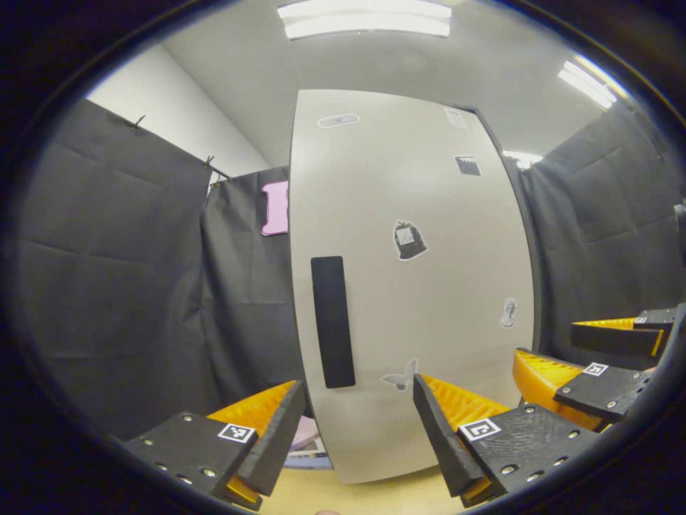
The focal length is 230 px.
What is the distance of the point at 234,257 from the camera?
3.523 ft

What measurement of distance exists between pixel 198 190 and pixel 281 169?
1.754 feet

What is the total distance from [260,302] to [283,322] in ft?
0.52

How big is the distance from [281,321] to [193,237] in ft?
2.31

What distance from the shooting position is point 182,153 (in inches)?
39.51

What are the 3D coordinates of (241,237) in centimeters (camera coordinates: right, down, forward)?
(-52.7, -12.0, 109.6)

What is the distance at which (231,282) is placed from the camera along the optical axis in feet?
3.43

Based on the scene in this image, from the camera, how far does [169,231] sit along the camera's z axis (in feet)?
2.95

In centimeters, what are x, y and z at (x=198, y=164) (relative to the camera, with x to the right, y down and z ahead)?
(-93.1, -67.7, 113.5)

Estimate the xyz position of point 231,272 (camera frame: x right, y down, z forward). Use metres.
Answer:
(-0.566, 0.086, 1.056)

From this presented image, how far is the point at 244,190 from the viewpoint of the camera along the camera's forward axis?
1146mm

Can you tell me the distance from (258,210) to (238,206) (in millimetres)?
127

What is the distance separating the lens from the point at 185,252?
3.204 ft

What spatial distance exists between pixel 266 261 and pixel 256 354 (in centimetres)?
52.0

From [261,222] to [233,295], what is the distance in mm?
443

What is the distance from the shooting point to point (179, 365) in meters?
0.73

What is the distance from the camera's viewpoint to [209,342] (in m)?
0.95

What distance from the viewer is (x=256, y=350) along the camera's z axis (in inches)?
37.67
